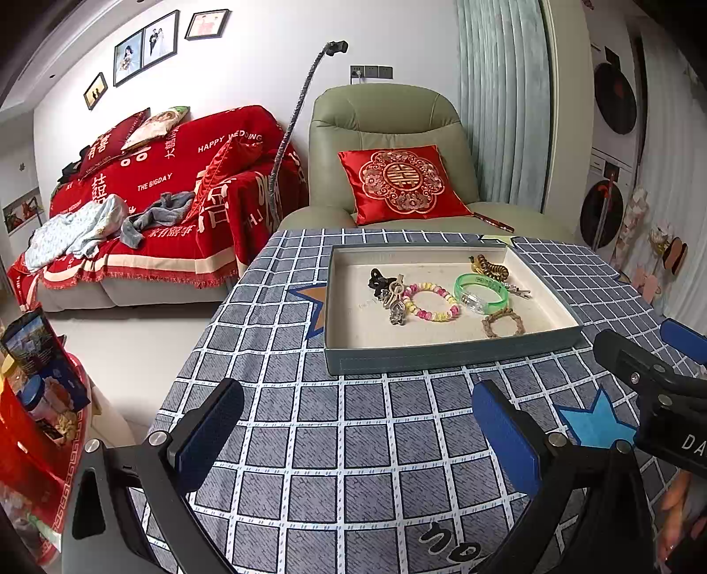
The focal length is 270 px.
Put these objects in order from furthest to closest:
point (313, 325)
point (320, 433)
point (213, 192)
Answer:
point (213, 192) > point (313, 325) > point (320, 433)

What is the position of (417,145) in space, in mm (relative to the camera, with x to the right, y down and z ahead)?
(264, -683, 1029)

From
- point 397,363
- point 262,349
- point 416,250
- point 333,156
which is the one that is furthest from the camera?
point 333,156

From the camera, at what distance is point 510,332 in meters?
0.28

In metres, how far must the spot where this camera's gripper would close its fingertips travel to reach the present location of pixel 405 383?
0.12

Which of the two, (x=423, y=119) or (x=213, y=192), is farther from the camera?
(x=423, y=119)

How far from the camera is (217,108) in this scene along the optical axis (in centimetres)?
126.7

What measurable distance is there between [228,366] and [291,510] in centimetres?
16.3

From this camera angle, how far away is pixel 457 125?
1.06m

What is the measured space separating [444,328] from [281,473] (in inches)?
8.56

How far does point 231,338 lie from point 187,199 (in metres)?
1.08

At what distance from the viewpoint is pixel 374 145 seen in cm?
102.4

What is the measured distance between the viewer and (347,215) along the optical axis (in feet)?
3.02

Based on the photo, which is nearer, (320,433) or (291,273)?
(320,433)

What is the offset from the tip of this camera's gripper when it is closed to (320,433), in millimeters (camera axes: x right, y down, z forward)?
(-29, 70, 68)

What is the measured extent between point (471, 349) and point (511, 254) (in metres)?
0.25

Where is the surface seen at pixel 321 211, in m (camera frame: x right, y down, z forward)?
(-0.112, -0.287, 0.825)

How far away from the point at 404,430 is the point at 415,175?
3.024ft

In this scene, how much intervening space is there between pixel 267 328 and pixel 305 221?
1.642ft

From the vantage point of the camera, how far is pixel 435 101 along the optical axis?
101.2cm

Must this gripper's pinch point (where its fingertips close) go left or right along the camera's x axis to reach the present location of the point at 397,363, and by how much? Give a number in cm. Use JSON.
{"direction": "right", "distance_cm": 3.6}

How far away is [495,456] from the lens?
0.17 meters

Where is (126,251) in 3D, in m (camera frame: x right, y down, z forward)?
(-1.012, -0.223, 0.866)

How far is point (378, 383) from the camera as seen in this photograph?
0.24 meters

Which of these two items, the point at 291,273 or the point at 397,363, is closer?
the point at 397,363

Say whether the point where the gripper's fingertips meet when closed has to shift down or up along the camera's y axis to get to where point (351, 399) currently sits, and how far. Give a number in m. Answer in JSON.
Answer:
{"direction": "down", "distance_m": 0.049}

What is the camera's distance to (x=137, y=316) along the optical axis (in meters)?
1.18
